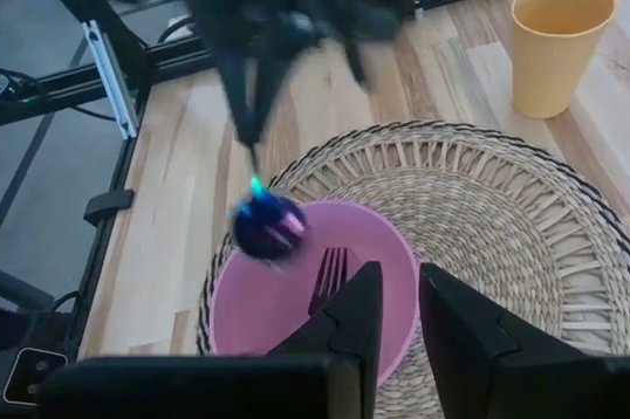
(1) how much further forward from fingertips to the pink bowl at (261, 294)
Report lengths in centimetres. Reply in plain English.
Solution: About 16.8 cm along the axis.
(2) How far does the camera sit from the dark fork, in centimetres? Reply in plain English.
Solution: Approximately 32.8 cm.
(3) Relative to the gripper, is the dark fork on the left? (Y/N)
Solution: Y
